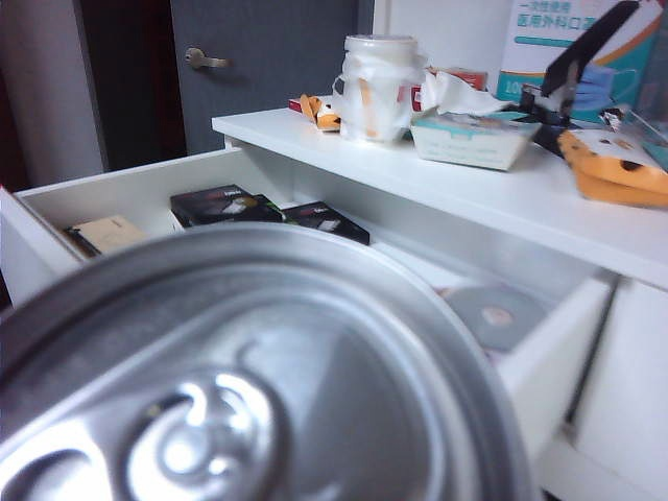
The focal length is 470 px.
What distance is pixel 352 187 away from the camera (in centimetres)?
71.6

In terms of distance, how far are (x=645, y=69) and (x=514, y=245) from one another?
446mm

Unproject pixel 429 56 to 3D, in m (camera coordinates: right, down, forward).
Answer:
(0.216, -0.464, 1.149)

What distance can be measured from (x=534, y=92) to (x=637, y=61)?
16.9 centimetres

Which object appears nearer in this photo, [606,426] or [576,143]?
[606,426]

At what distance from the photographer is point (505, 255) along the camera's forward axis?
55.8 cm

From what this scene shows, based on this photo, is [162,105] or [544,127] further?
[162,105]

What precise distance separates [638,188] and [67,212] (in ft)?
2.08

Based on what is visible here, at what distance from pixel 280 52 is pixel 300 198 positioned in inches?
29.02

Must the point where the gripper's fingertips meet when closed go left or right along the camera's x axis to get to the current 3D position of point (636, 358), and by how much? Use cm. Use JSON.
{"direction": "right", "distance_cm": 25.5}

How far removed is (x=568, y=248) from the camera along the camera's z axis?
1.340ft

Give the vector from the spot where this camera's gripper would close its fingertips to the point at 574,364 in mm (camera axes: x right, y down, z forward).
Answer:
(210, 62, 313)

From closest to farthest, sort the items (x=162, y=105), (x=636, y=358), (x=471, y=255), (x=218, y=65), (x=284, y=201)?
(x=636, y=358)
(x=471, y=255)
(x=284, y=201)
(x=218, y=65)
(x=162, y=105)

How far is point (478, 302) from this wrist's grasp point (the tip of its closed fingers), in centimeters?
45.8

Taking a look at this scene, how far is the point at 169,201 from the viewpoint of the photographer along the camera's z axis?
26.63 inches

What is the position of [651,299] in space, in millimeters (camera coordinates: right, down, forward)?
(245, 39, 374)

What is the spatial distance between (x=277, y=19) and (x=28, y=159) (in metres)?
1.37

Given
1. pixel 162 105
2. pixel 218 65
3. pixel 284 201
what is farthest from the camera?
pixel 162 105

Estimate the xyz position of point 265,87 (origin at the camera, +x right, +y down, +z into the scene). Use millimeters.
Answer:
(-220, -479, 1408)

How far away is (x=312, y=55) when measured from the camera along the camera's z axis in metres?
1.38

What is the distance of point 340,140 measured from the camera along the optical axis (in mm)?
655

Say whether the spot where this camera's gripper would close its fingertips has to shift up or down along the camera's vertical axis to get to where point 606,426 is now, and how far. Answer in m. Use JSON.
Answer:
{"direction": "down", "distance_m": 0.124}

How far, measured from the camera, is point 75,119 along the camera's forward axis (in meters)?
1.86

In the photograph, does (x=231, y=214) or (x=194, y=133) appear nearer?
(x=231, y=214)

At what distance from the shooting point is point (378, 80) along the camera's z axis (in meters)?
0.59

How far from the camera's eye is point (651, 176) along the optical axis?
1.450 ft

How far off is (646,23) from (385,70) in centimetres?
45.5
